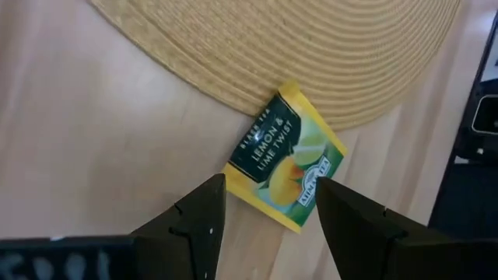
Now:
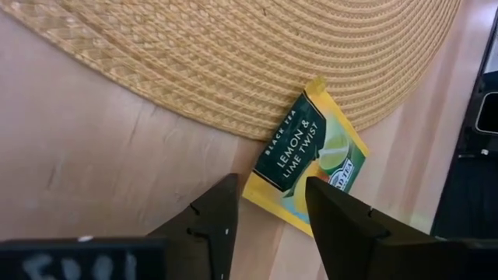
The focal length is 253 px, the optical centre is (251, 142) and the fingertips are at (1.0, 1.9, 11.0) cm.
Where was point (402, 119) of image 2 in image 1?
[400, 118]
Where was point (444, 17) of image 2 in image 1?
[440, 26]
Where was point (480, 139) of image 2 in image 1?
[476, 139]
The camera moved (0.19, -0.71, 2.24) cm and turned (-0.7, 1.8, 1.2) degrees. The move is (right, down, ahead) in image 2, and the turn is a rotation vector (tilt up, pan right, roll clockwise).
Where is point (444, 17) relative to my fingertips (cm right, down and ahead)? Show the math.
Same point in image 1: (440, 26)
Lens distortion: small
Corrected for the turn = (440, 26) rotated by (0.7, -1.8, -1.2) degrees = (426, 21)
Shift in x = 426 - 444 = -18 px
Pixels from centre = 426 - 251 = 175 px
Depth = (focal length * move right - pixels from centre * move ahead) / shift = (253 * 0.19 - 175 * 2.24) / (-18) = (48.07 - 392) / (-18) = -343.93 / (-18) = 19.1 cm
Right of the camera ~ 14.8 cm
Down from the camera ~ -9.6 cm
Offset = (right, down, depth) - fingertips = (14.8, -9.6, 19.1) - (1.0, 1.9, 11.0) = (13.8, -11.5, 8.1) cm
Between the fingers? no
